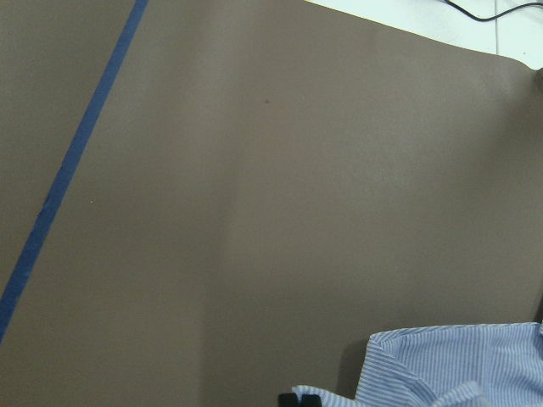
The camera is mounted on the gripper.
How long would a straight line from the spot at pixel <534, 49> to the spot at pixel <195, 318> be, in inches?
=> Close to 22.8 inches.
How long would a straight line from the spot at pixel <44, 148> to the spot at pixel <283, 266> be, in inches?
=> Close to 7.1 inches.
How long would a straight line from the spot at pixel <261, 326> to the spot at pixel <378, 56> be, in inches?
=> Close to 9.9 inches.
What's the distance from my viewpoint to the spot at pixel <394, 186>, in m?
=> 0.307 meters or so.
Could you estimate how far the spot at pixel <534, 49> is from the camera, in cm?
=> 54.1 centimeters.
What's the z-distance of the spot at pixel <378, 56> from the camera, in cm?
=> Somewhere near 34.9 centimeters.
